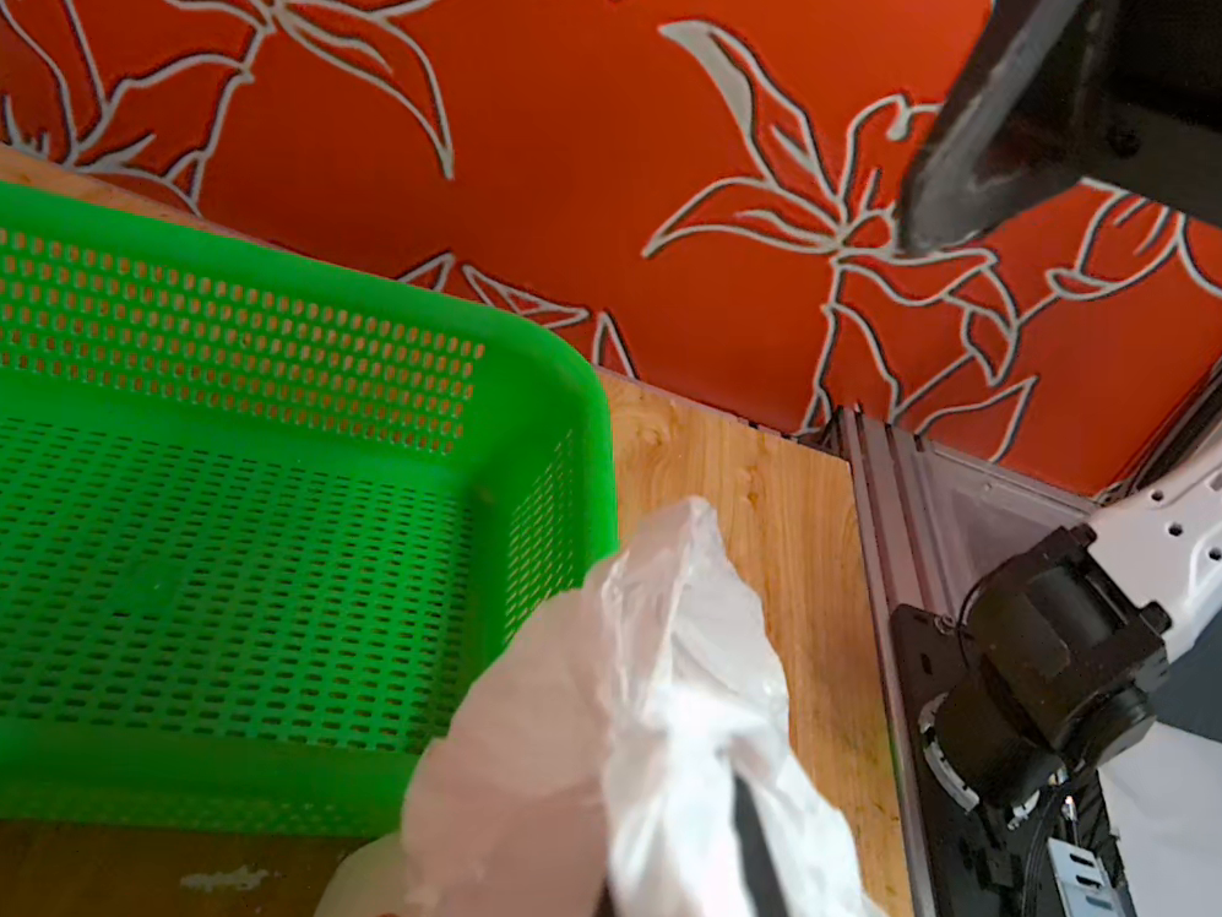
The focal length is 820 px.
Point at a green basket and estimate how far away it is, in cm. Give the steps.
Location: (15, 500)
Edges: (43, 817), (74, 202)
Span in pixels = sqrt((74 - 43)^2 + (817 - 202)^2) = 616 px
True span ≈ 25.6 cm
Depth = focal length * true span / span in pixels = 820 * 25.6 / 616 = 34.1 cm
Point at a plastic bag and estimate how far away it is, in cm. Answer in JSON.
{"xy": [619, 720], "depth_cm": 8.8}
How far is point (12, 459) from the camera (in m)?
0.390
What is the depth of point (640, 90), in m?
0.605
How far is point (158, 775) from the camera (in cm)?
24.0
